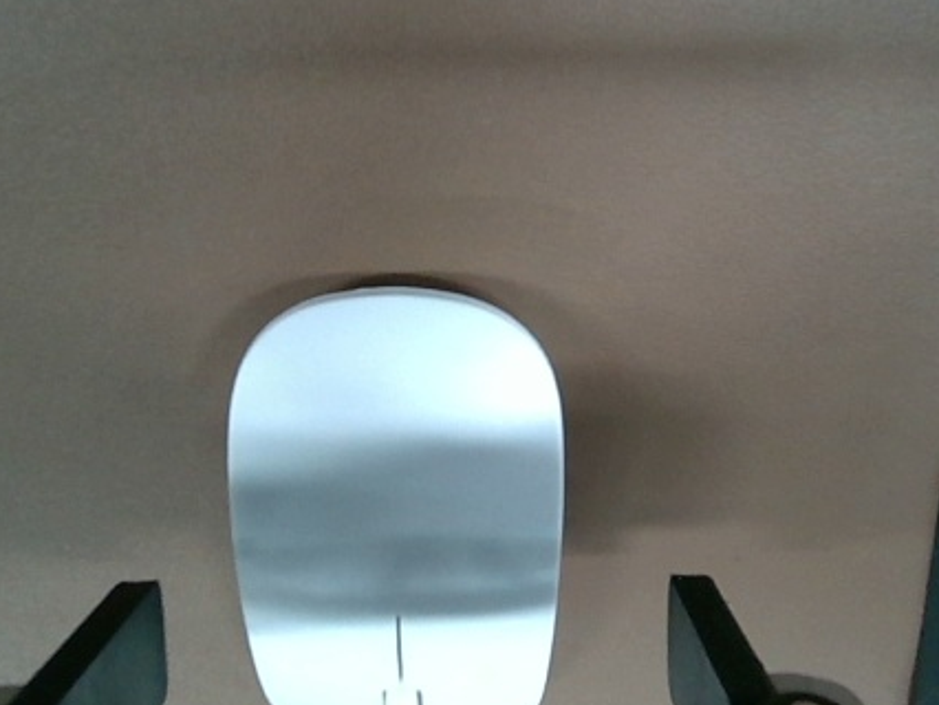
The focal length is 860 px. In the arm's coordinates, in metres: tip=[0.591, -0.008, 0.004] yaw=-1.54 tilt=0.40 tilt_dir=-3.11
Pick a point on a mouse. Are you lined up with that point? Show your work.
Mouse: at (397, 516)
Going straight down, the gripper lands at: (420, 590)
Gap right in the picture ≈ -0.003 m
Gap up in the picture ≈ 0.018 m
Picture right, in the arm's axes = (cos(yaw), sin(yaw)) = (cos(-1.54), sin(-1.54)) = (0.031, -1.000)
Picture up, in the arm's axes = (-sin(yaw), cos(yaw)) = (1.000, 0.031)
Move = gap right * picture right + gap up * picture up = -0.003 * (0.031, -1.000) + 0.018 * (1.000, 0.031) = (0.018, 0.004) m
New position = tip + move = (0.591, -0.008) + (0.018, 0.004) = (0.609, -0.004) m
Length of the move = sqrt(0.018^2 + 0.004^2) = 0.018 m
Lined up (within 0.02 m)? 0.018 < 0.02, so yes
